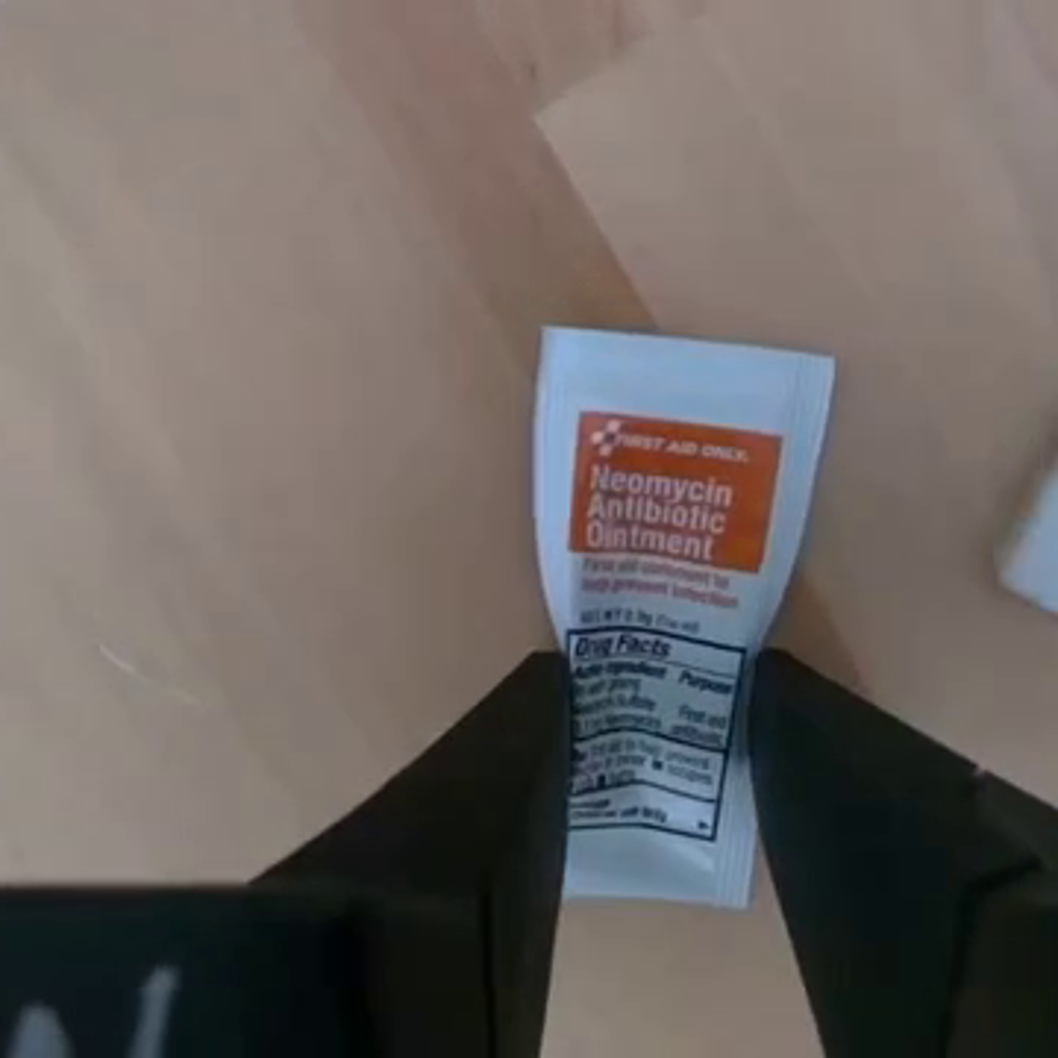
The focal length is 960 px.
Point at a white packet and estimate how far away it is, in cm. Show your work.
Position in the image: (677, 421)
Edge pixels: (634, 898), (689, 343)
Size in pixels = √((689 − 634)² + (898 − 343)²) = 558 px
True size ≈ 6.2 cm
Depth = focal length × true size ÷ size in pixels = 960 × 6.2 ÷ 558 = 10.7 cm
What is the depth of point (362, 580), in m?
0.11
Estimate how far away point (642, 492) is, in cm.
10.0
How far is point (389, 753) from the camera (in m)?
0.11
